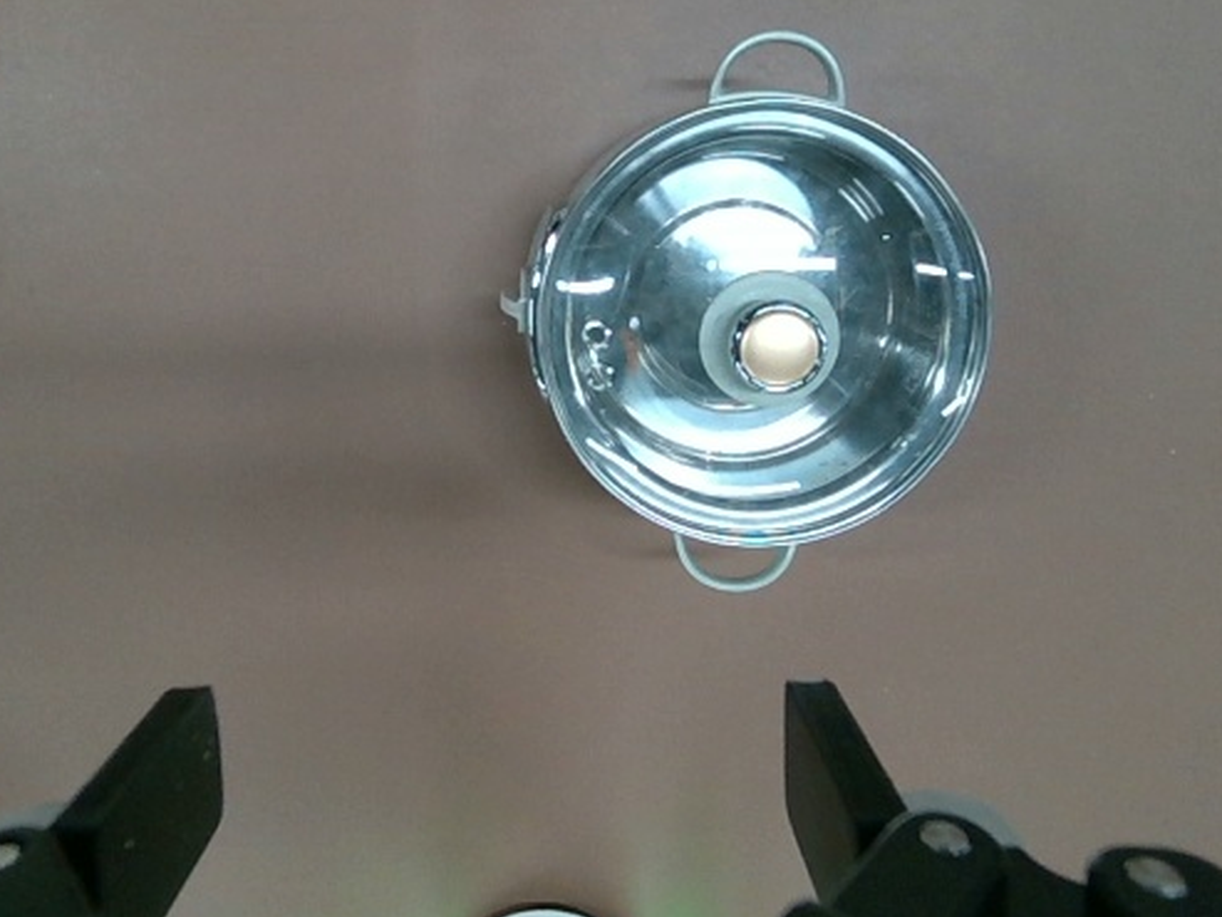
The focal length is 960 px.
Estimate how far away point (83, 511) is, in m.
0.669
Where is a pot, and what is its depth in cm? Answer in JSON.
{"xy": [749, 308], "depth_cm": 47.7}
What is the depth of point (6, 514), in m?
0.671
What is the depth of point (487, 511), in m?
0.660
